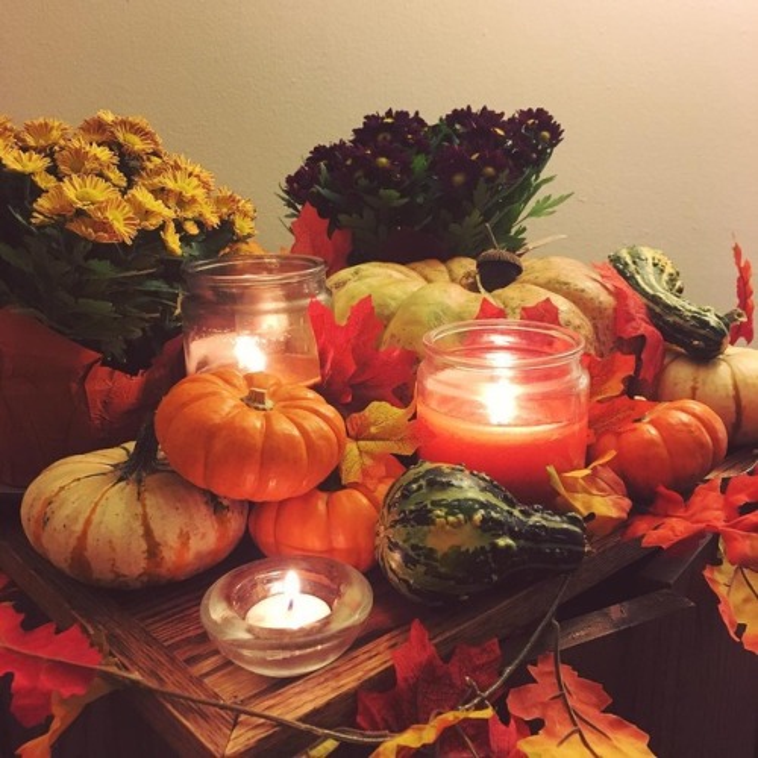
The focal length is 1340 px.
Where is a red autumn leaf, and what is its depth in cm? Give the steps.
Location: (635, 328)
Edges: (607, 263), (654, 382)
Size in the image = sqrt((654 - 607)^2 + (382 - 263)^2) = 128 px
Actual size: about 7.9 cm
Depth = focal length * actual size / size in the image = 1340 * 7.9 / 128 = 82.7 cm
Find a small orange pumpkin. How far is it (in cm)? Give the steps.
Location: (249, 434)
Edges: (155, 419), (343, 449)
Size in the image = sqrt((343 - 155)^2 + (449 - 419)^2) = 190 px
Actual size: about 9.0 cm
Depth = focal length * actual size / size in the image = 1340 * 9.0 / 190 = 63.5 cm
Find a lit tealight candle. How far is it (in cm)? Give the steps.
Location: (288, 607)
Edges: (246, 614), (328, 604)
Size in the image = sqrt((328 - 246)^2 + (614 - 604)^2) = 83 px
Actual size: about 3.7 cm
Depth = focal length * actual size / size in the image = 1340 * 3.7 / 83 = 59.7 cm
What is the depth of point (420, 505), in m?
0.608
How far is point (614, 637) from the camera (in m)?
0.668
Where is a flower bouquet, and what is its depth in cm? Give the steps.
Location: (428, 185)
Edges: (288, 206), (546, 164)
Size in the image = sqrt((546 - 288)^2 + (206 - 164)^2) = 261 px
Actual size: about 17.4 cm
Depth = focal length * actual size / size in the image = 1340 * 17.4 / 261 = 89.3 cm
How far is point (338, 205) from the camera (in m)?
0.889
